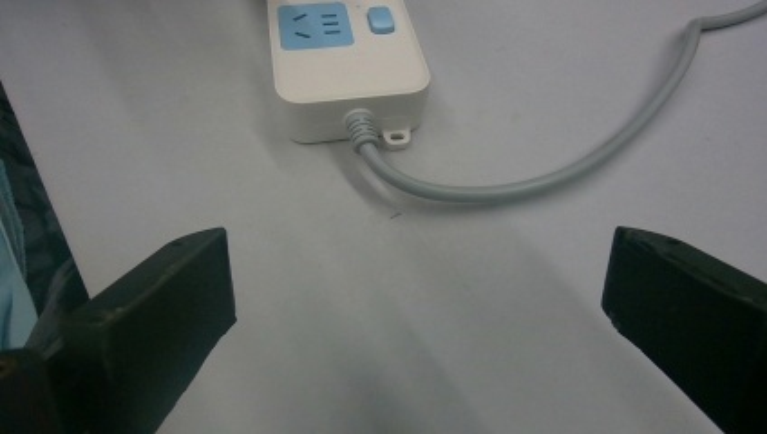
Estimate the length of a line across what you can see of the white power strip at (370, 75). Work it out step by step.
True size ≈ 6.8 cm
Opposite edges: (274, 75), (429, 75)
Size in pixels = 429 − 274 = 155 px
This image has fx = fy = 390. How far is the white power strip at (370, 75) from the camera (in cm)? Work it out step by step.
Depth = focal length × true size / size in pixels = 390 × 6.8 / 155 = 17.1 cm
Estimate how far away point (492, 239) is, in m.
0.17
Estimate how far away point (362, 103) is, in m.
0.17
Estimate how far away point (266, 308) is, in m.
0.15
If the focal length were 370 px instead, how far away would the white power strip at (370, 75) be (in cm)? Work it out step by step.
Depth = focal length × true size / size in pixels = 370 × 6.8 / 155 = 16.2 cm
